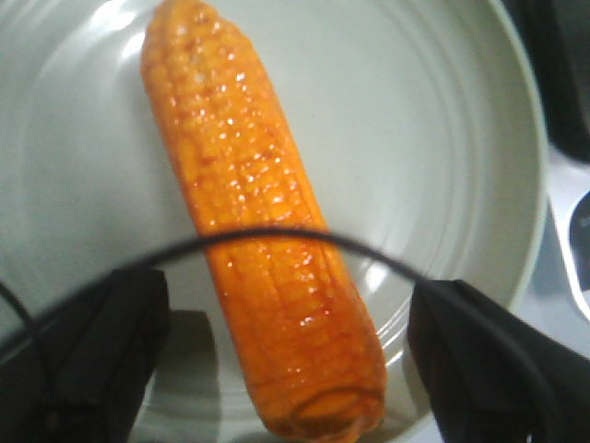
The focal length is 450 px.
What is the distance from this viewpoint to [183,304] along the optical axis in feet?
0.483

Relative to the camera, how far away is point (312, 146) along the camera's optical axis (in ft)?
0.523

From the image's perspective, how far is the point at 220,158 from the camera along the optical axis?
11.8 cm

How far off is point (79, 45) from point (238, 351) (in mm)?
109

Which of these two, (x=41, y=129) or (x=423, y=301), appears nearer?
(x=423, y=301)

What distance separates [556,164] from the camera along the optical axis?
15.4 centimetres

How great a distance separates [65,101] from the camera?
14.6 centimetres

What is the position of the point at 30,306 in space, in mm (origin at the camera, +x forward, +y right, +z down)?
(139, -81, 32)

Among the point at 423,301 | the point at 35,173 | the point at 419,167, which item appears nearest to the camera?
the point at 423,301

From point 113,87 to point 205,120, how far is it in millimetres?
51

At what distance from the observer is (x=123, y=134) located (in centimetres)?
14.9

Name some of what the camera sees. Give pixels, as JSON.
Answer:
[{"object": "thin black cable", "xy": [276, 232]}]

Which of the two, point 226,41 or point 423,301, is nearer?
point 423,301

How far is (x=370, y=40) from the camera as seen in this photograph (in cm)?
16.3

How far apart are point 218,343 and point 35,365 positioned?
7.9 centimetres

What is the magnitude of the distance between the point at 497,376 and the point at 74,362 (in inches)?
2.78

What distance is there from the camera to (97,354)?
77mm

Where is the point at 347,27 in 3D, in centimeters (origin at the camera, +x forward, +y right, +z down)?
(16.3, 1.8, -6.2)
